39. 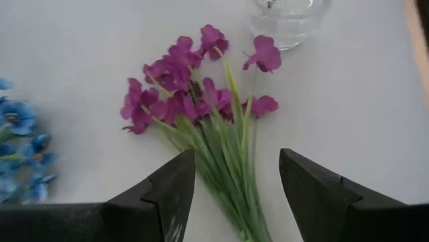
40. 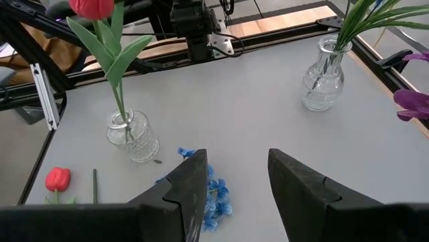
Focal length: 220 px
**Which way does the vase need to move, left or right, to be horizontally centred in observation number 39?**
left

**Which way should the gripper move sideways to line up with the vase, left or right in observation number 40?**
right

